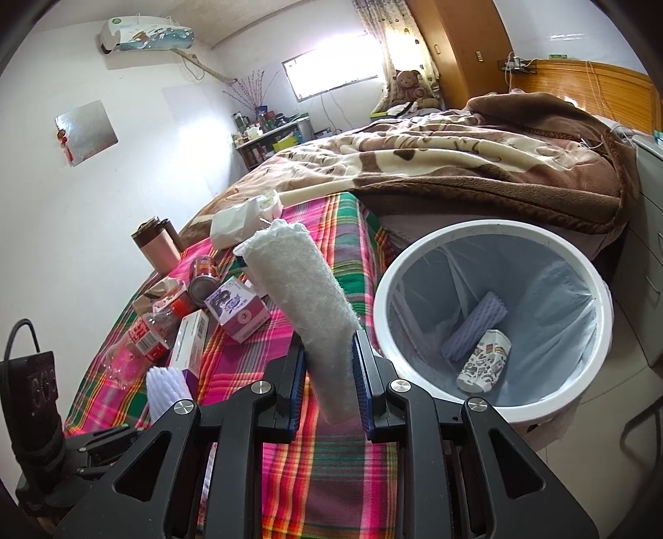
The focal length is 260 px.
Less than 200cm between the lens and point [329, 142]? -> Yes
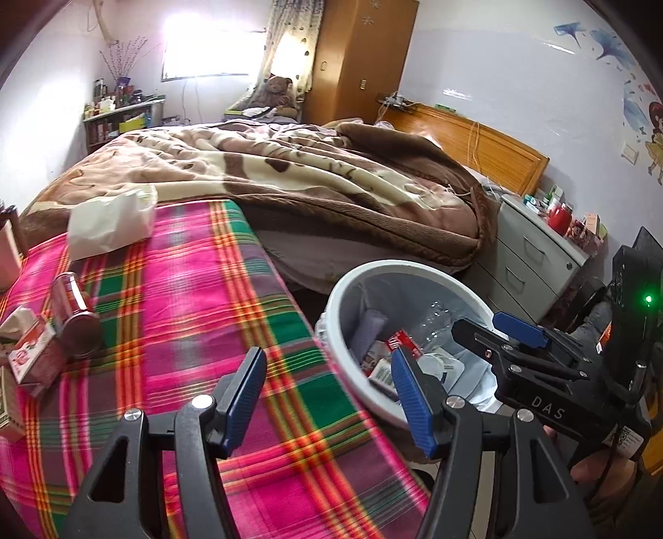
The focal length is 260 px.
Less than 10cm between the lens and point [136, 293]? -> No
